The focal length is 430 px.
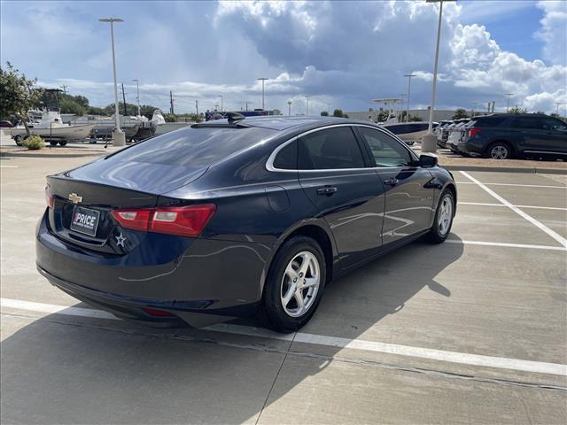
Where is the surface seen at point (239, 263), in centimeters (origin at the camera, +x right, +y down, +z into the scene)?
(-28, 32, 274)

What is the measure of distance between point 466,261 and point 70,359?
13.4 ft

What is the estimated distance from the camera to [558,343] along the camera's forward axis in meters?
3.16

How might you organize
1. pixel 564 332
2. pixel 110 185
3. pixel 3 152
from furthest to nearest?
1. pixel 3 152
2. pixel 564 332
3. pixel 110 185

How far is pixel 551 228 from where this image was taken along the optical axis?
6.38m

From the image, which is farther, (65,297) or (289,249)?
(65,297)

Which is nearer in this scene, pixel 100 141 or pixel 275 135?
pixel 275 135

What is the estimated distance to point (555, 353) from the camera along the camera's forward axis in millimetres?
3031

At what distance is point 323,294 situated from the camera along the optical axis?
401 cm

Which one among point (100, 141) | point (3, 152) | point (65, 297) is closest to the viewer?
point (65, 297)

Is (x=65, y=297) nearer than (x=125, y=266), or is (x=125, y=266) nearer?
(x=125, y=266)

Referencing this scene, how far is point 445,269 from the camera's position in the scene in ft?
15.3

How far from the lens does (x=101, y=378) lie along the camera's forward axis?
110 inches

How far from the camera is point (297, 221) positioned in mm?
3080

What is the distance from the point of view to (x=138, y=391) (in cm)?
264

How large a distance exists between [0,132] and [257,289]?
5880 centimetres

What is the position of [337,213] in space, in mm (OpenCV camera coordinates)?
(434, 11, 3504)

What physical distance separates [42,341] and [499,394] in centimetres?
317

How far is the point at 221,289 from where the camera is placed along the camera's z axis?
107 inches

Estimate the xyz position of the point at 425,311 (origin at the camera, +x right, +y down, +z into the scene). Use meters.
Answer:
(1.21, 0.84, 3.68)

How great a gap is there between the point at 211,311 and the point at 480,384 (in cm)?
174

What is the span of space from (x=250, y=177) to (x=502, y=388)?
208 centimetres

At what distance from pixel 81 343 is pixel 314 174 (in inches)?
85.6
